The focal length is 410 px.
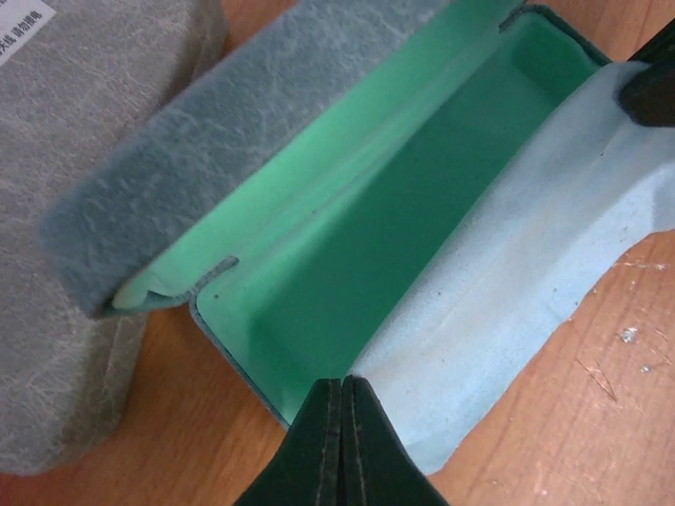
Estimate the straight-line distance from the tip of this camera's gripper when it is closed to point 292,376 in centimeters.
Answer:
4.0

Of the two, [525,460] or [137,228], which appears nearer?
[137,228]

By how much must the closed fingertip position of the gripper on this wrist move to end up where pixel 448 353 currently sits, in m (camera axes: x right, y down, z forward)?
(0.030, -0.007, 0.019)

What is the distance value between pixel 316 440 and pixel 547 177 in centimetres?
9.4

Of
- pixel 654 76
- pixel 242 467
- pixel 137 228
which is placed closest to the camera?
pixel 137 228

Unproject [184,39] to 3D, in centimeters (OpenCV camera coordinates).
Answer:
(-4.5, -6.5, 12.3)

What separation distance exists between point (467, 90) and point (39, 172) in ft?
0.472

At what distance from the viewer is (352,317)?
0.140 metres

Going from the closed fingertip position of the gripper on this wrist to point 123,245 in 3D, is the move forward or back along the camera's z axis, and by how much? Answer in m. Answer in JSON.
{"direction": "back", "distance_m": 0.035}

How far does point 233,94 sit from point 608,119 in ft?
0.351

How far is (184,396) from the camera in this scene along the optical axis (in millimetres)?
137

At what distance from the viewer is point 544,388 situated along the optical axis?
13.9cm

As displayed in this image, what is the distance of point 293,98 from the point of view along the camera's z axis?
2.60 inches

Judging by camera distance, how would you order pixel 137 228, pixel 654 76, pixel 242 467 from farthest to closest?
pixel 242 467 → pixel 654 76 → pixel 137 228

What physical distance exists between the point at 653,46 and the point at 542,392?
0.107 metres

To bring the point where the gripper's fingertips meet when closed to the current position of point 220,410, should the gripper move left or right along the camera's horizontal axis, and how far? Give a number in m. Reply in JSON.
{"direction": "left", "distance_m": 0.039}

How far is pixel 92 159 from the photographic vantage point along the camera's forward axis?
0.113 m

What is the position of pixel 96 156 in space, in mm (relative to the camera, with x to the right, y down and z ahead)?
(-66, -27, 114)

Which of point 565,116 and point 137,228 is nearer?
point 137,228

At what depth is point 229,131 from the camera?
0.064m

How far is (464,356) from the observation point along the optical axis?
11.6cm

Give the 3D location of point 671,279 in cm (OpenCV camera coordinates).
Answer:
(12.1, 0.9, 14.7)

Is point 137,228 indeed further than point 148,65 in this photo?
No

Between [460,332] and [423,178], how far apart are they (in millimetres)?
60

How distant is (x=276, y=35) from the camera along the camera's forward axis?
0.219 feet

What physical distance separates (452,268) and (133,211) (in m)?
0.079

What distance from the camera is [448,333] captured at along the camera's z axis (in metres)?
0.112
